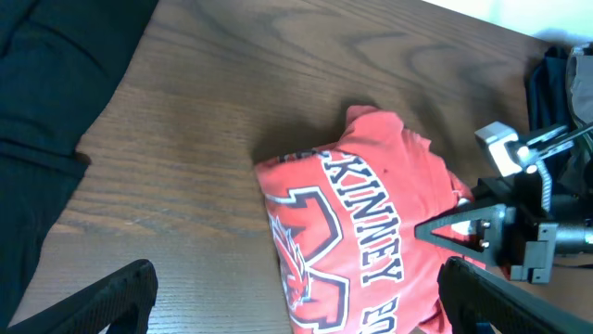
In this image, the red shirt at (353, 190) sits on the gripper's right.
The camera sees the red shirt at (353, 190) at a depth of 0.274 metres.
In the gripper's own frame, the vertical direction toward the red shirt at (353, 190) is down.
